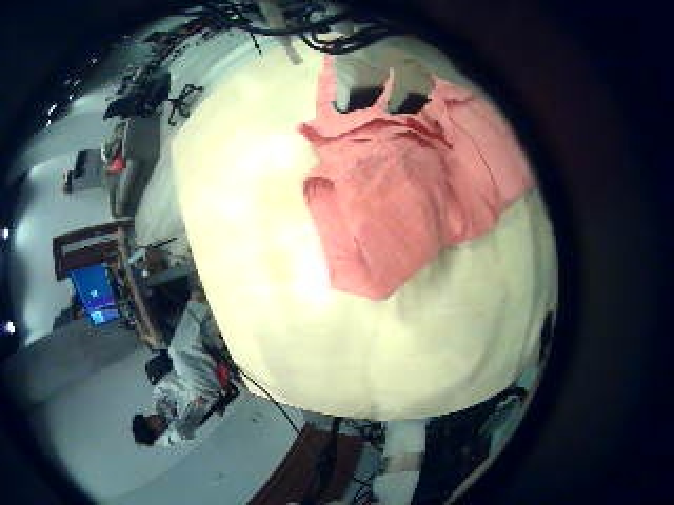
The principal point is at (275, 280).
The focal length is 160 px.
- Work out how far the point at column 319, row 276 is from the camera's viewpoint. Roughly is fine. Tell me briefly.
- Estimated at 20 cm.
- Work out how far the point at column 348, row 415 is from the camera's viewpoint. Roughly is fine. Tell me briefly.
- Estimated at 24 cm.
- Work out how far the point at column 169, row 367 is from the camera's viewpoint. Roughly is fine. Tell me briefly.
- Estimated at 138 cm.
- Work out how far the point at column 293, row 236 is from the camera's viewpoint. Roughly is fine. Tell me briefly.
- Estimated at 20 cm.
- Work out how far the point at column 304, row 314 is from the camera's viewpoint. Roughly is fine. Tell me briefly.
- Estimated at 23 cm.
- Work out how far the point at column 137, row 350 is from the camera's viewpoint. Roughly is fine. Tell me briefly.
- Estimated at 155 cm.
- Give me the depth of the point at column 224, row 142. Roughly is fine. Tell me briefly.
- That's 21 cm.
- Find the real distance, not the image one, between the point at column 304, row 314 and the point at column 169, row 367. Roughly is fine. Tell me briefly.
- Somewhere around 190 cm.
